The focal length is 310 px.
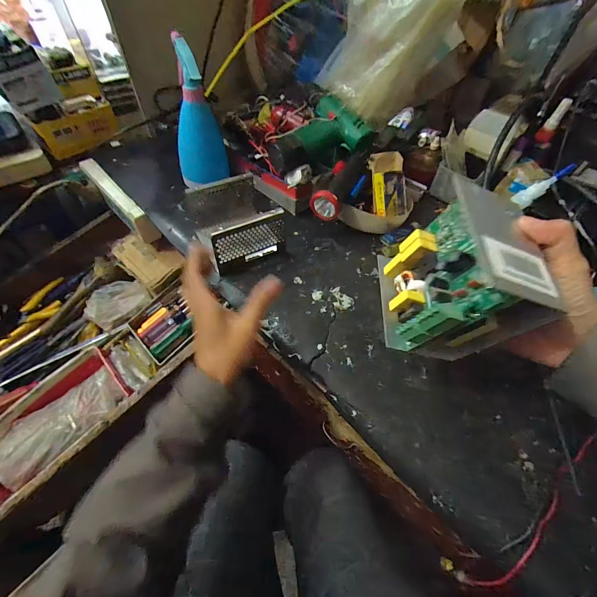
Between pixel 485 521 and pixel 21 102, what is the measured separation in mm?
861

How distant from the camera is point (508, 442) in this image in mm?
325

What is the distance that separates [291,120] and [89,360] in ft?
1.795

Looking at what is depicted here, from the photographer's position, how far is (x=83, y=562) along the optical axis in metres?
0.222

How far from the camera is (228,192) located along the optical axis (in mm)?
499

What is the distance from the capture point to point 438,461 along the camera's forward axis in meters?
0.316

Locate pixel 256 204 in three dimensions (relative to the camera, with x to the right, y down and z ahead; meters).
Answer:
(-0.071, -0.160, 0.523)

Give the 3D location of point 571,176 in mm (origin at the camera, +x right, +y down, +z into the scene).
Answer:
(480, -213, 537)

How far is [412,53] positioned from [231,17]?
1.295ft

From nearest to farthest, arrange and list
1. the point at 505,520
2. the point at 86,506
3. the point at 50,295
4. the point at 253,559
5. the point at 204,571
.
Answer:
the point at 86,506, the point at 505,520, the point at 204,571, the point at 253,559, the point at 50,295

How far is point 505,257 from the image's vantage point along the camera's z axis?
21.6 centimetres

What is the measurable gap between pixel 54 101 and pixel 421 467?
805 millimetres

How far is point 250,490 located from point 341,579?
0.163m

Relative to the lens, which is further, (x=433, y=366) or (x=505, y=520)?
(x=433, y=366)

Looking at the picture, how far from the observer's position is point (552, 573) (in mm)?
274

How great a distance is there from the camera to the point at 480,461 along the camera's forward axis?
315mm

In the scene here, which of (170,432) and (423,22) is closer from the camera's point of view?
(170,432)

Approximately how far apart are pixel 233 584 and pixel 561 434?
43.4cm

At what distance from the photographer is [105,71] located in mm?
638

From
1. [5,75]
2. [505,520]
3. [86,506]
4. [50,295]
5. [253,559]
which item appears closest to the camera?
[86,506]

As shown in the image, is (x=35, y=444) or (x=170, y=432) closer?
(x=170, y=432)

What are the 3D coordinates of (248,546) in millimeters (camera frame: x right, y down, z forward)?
(-70, 349, 431)

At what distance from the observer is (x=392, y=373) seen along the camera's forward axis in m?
0.366
